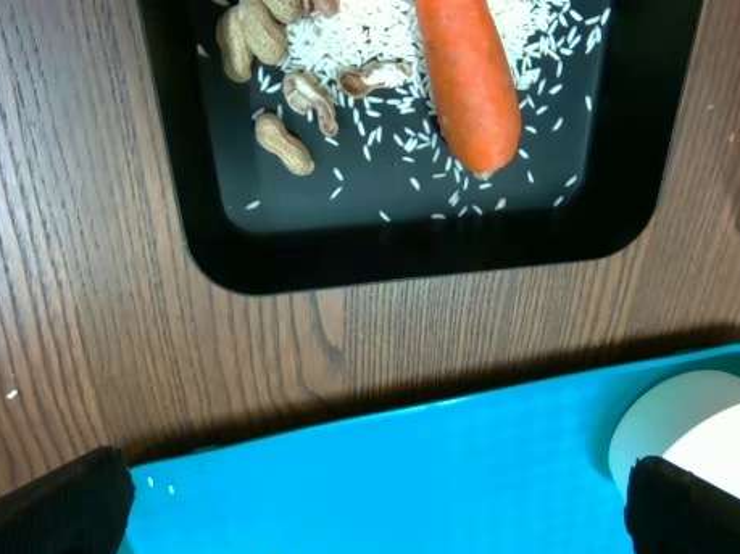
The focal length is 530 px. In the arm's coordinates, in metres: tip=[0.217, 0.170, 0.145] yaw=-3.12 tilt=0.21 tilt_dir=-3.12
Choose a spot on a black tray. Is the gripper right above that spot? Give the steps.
Black tray: pixel (311, 242)
Where the gripper would land: (306, 219)
Offset right in the picture ≈ 0.001 m
Offset up in the picture ≈ -0.010 m
Picture right, in the arm's axes = (cos(yaw), sin(yaw)) = (cos(-3.12), sin(-3.12)) = (-1.000, -0.022)
Picture up, in the arm's axes = (-sin(yaw), cos(yaw)) = (0.022, -1.000)
Move = offset right × picture right + offset up × picture up = 0.001 × (-1.000, -0.022) + (-0.010) × (0.022, -1.000) = (-0.001, 0.010) m
Target = tip + move = (0.217, 0.170) + (-0.001, 0.010) = (0.216, 0.180) m
Distance to move = √((-0.001)² + 0.010²) = 0.010 m
Lined up (within 0.02 m)? 0.010 < 0.02, so yes
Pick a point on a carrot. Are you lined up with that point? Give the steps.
Carrot: pixel (469, 71)
Where the gripper would land: (306, 219)
Offset right in the picture ≈ 0.058 m
Offset up in the picture ≈ 0.061 m
Picture right, in the arm's axes = (cos(yaw), sin(yaw)) = (cos(-3.12), sin(-3.12)) = (-1.000, -0.022)
Picture up, in the arm's axes = (-sin(yaw), cos(yaw)) = (0.022, -1.000)
Move = offset right × picture right + offset up × picture up = 0.058 × (-1.000, -0.022) + 0.061 × (0.022, -1.000) = (-0.057, -0.062) m
Target = tip + move = (0.217, 0.170) + (-0.057, -0.062) = (0.160, 0.108) m
Distance to move = √((-0.057)² + (-0.062)²) = 0.084 m
Lined up (within 0.02 m)? 0.084 ≥ 0.02, so no
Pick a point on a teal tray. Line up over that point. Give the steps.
Teal tray: pixel (455, 488)
Where the gripper would land: (306, 219)
Offset right in the picture ≈ 0.081 m
Offset up in the picture ≈ -0.179 m
Picture right, in the arm's axes = (cos(yaw), sin(yaw)) = (cos(-3.12), sin(-3.12)) = (-1.000, -0.022)
Picture up, in the arm's axes = (-sin(yaw), cos(yaw)) = (0.022, -1.000)
Move = offset right × picture right + offset up × picture up = 0.081 × (-1.000, -0.022) + (-0.179) × (0.022, -1.000) = (-0.085, 0.177) m
Target = tip + move = (0.217, 0.170) + (-0.085, 0.177) = (0.132, 0.347) m
Distance to move = √((-0.085)² + 0.177²) = 0.196 m
Lined up before the move (within 0.02 m)? 0.196 ≥ 0.02, so no
